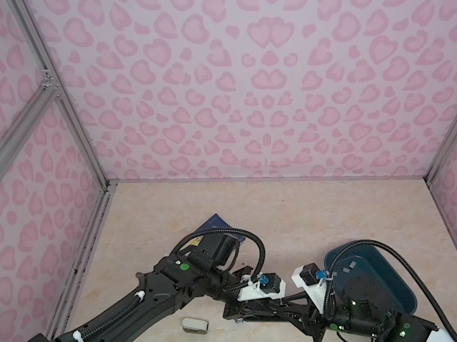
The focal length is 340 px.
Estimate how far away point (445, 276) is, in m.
0.985
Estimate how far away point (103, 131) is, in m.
1.108
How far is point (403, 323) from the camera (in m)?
0.591
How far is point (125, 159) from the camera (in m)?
1.200
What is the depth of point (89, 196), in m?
1.199
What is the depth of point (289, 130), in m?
1.116
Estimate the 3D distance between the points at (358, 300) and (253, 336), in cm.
39.5
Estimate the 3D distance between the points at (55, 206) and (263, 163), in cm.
67.5
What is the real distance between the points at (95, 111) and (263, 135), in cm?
52.6
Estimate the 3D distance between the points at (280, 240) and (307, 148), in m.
0.338
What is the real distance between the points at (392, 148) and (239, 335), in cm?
79.5
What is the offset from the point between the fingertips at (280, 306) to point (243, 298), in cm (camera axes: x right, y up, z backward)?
-7.6, 3.5, 6.9
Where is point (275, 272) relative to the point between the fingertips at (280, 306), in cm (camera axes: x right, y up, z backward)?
-1.8, 9.2, 10.5
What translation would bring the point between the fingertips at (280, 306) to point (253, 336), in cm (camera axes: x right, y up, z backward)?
-5.4, -12.1, -15.1
